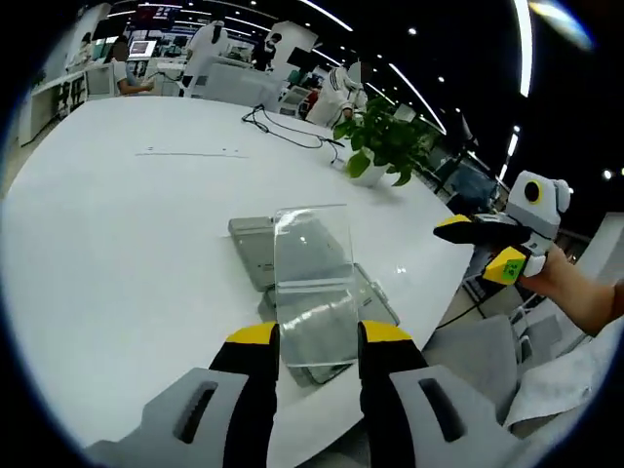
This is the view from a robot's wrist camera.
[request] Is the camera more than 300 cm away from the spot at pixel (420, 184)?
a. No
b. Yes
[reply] a
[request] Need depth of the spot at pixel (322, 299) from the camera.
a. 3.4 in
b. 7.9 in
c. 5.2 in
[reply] c
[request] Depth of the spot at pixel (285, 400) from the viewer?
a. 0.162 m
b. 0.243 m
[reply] a
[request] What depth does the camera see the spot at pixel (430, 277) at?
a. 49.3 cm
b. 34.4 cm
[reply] a
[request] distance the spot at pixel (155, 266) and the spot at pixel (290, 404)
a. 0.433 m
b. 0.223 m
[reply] b
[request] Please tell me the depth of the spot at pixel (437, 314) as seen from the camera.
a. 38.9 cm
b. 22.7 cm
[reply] a
